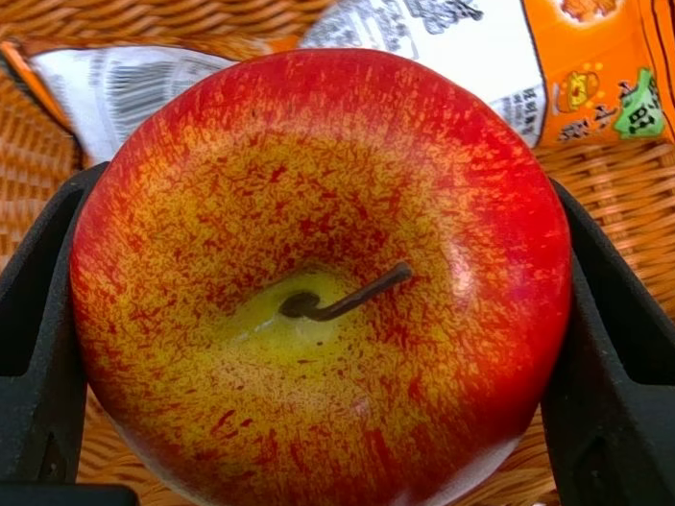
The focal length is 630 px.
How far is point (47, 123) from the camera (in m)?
0.263
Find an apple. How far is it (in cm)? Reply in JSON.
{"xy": [321, 241], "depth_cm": 8.0}
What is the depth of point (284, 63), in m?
0.084
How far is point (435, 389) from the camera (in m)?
0.076
